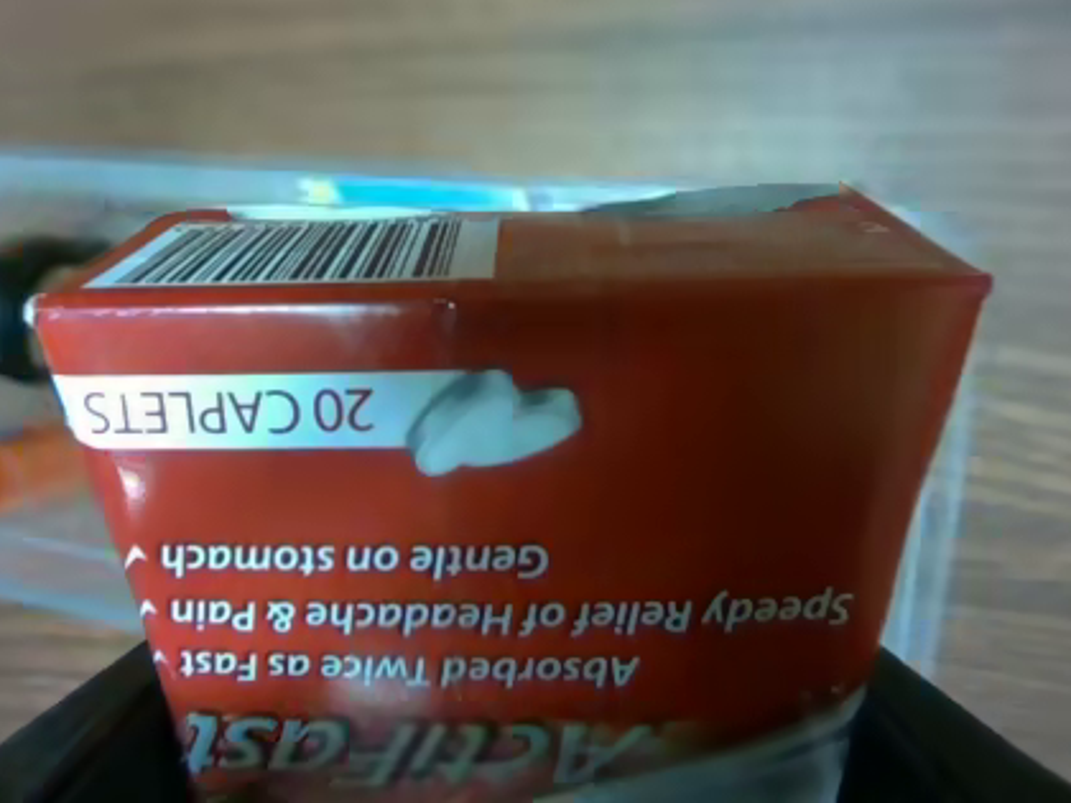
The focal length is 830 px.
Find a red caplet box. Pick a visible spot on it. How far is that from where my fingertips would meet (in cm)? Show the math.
Where the fingertips would meet: pixel (503, 644), depth ≈ 9.5 cm
Red caplet box: pixel (508, 449), depth ≈ 5.8 cm
Forward = object depth - fingertip depth = 5.8 - 9.5 = -3.7 cm
Right of the fingertips ≈ 0.0 cm
Down from the fingertips ≈ -2.7 cm
Straight-line distance = √(forward² + right² + down²) = √((-3.7)² + 0.0² + (-2.7)²) = 4.6 cm
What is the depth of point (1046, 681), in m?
0.28
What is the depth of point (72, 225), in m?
0.35
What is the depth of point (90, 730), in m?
0.06
